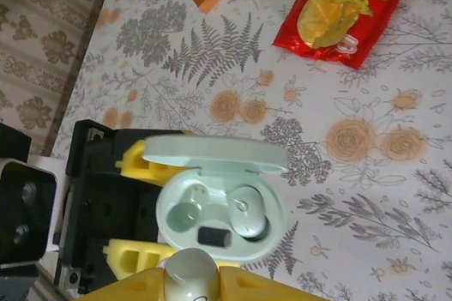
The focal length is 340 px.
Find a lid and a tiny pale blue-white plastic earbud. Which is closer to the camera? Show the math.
Lid: pixel (214, 153), depth ≈ 11.9 cm
Tiny pale blue-white plastic earbud: pixel (245, 200), depth ≈ 14.3 cm
Comparison: 11.9 < 14.3
Closer to the camera: lid
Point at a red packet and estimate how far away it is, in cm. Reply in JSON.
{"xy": [334, 23], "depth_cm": 31.8}
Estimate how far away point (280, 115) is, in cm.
35.1
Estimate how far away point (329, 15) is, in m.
0.322
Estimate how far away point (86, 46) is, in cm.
71.8
